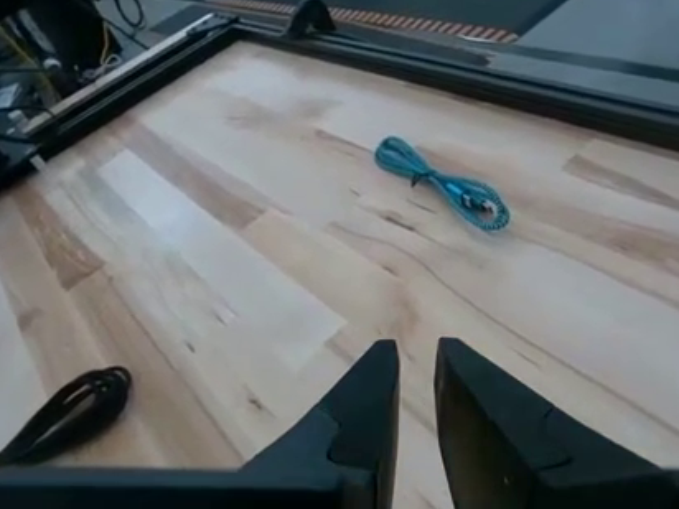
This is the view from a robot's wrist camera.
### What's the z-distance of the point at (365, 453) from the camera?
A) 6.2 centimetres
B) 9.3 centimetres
A

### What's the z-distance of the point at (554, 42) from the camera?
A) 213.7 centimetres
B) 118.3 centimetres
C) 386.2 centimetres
A

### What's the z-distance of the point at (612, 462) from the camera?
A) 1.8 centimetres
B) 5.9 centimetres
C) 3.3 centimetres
B

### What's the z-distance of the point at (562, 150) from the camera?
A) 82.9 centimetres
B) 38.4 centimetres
B

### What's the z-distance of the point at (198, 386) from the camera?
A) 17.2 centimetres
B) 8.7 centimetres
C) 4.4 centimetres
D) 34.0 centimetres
D

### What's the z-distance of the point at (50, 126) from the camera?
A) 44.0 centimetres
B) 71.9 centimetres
B

